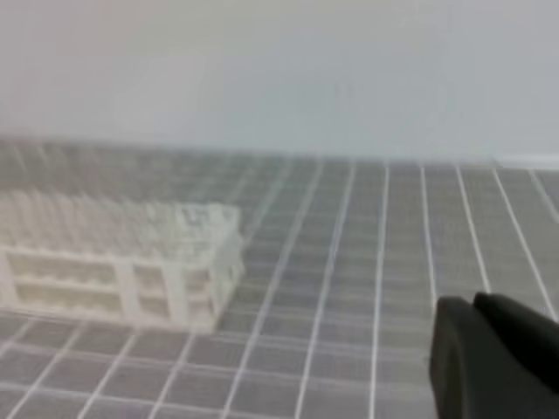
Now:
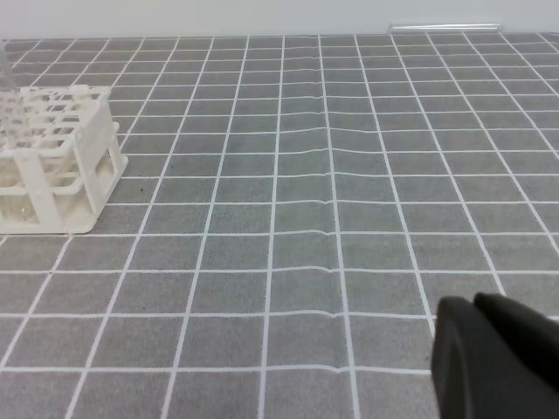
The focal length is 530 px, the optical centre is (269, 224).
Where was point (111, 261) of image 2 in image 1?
[228, 360]
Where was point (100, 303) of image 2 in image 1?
[218, 399]
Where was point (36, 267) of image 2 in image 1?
[164, 358]
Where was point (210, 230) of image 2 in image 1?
[316, 340]
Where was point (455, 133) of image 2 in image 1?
out of view
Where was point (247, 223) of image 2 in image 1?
[350, 339]
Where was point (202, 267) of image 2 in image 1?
[308, 377]
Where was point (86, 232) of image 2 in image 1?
[207, 332]
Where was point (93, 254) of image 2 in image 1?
[213, 353]
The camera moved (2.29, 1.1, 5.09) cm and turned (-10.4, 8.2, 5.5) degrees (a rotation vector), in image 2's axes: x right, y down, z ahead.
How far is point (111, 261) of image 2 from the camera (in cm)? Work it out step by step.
Match in image 1: (228, 360)
Lens distortion: small
With the camera's turn undone = (228, 360) rotated by (10.4, -8.2, -5.5) degrees = (161, 269)
Shift in x = 161 − 111 = 50 px
Pixels from centre = 161 − 269 = -108 px
Depth = (focal length × move right − pixels from centre × move ahead) ÷ shift = (530 × 2.29 − (-108) × 5.09) ÷ 50 = (1213.7 − (-549.72)) ÷ 50 = 1763.42 ÷ 50 = 35.3 cm
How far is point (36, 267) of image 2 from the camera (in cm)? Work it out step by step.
Match in image 1: (164, 358)
Lens distortion: small
With the camera's turn undone = (164, 358) rotated by (10.4, -8.2, -5.5) degrees = (96, 275)
Shift in x = 96 − 36 = 60 px
Pixels from centre = 96 − 269 = -173 px
Depth = (focal length × move right − pixels from centre × move ahead) ÷ shift = (530 × 2.29 − (-173) × 5.09) ÷ 60 = (1213.7 − (-880.57)) ÷ 60 = 2094.27 ÷ 60 = 34.9 cm
